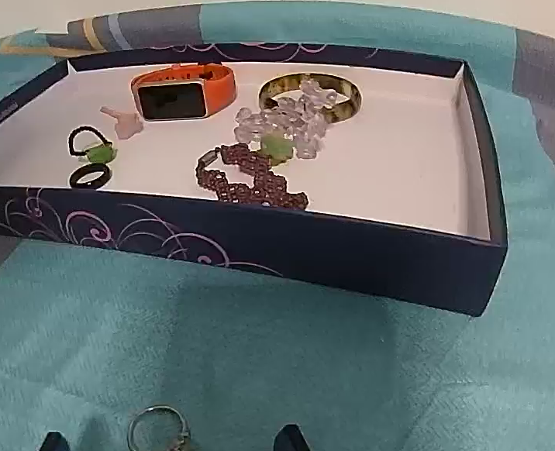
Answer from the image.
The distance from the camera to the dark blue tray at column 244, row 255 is 17.0 cm.
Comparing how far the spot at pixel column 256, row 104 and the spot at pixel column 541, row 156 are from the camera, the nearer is the spot at pixel column 541, row 156.
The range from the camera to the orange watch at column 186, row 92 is 27.2 cm.
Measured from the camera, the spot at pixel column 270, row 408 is 13.0 cm away.
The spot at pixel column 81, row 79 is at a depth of 34.9 cm.
